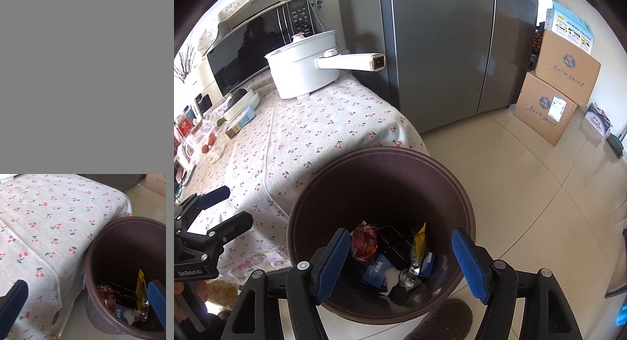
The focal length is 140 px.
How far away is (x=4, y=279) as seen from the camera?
161 mm

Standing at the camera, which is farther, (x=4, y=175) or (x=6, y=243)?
(x=4, y=175)

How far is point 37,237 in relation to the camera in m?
0.21

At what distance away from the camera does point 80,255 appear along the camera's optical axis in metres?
0.21

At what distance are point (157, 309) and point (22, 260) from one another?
6.59 inches

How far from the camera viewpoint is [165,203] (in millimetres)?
896

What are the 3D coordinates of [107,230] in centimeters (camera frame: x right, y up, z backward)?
(4.6, 5.0, -26.7)

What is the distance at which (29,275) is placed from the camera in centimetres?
16.8

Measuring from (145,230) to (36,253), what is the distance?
0.844 ft

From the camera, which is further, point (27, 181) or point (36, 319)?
point (27, 181)

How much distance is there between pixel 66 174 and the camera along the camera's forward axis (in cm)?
35.8

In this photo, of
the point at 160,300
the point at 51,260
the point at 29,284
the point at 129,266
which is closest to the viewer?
the point at 160,300

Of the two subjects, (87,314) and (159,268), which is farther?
(87,314)

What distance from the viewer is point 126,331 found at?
173 millimetres

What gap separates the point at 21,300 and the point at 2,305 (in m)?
0.02

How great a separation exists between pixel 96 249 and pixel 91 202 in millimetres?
100

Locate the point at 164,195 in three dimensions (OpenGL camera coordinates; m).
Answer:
(0.656, 0.482, -0.944)

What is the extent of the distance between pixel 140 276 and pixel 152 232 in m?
0.15

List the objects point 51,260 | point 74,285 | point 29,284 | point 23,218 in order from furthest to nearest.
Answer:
1. point 74,285
2. point 23,218
3. point 51,260
4. point 29,284

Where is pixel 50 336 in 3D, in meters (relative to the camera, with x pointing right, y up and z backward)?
(-0.068, -0.168, -0.263)

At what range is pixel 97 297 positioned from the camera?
0.635 ft

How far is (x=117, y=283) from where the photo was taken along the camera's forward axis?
0.45 meters

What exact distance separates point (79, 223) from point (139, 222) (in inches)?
6.12
